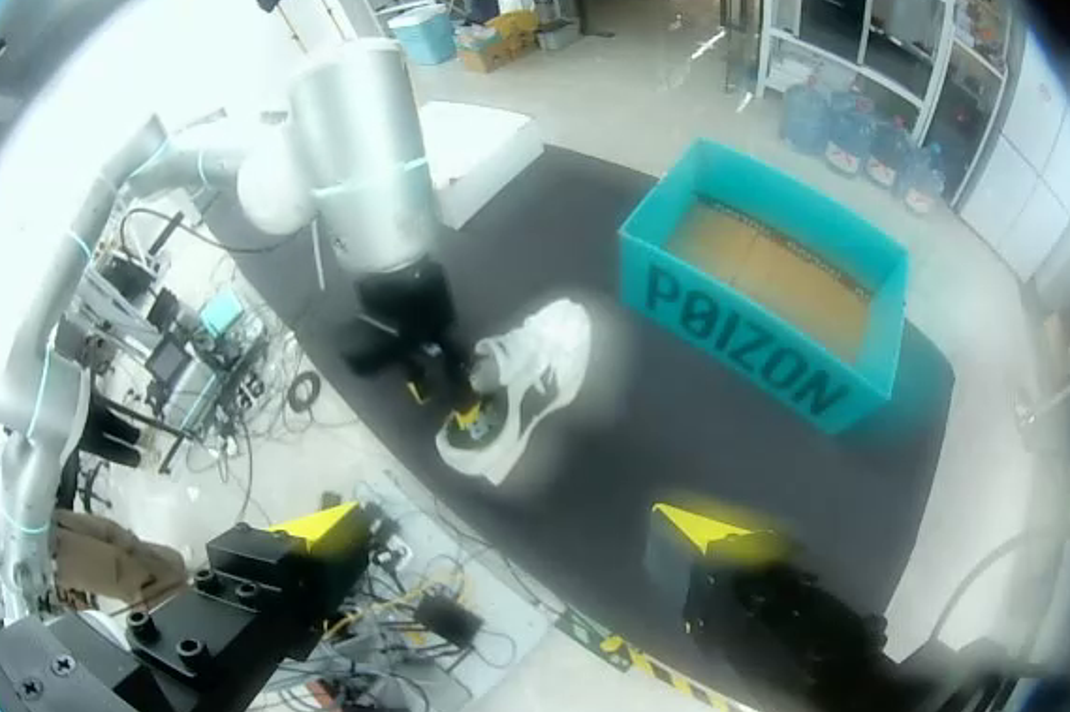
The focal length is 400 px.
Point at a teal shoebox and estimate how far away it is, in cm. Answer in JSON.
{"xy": [777, 245], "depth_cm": 56.3}
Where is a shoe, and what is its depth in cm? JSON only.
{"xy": [531, 371], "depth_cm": 49.2}
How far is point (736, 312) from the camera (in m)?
0.421
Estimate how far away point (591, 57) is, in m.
2.406
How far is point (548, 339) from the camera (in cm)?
52.1
